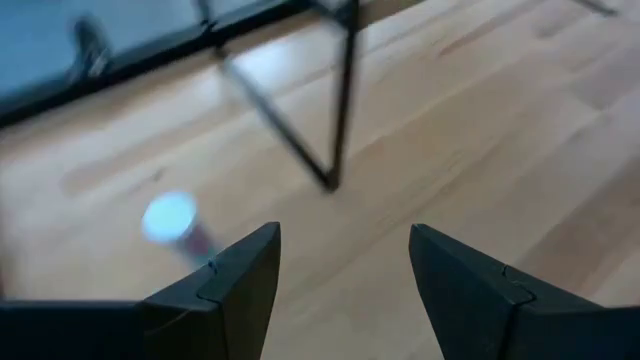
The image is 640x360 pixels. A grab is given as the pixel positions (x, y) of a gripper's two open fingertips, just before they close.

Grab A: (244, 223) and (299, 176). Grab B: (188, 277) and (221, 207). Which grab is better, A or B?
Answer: B

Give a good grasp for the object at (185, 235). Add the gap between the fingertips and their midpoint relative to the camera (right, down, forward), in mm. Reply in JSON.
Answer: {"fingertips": [[155, 265], [220, 210]], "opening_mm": 47, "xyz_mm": [-79, 32, 191]}

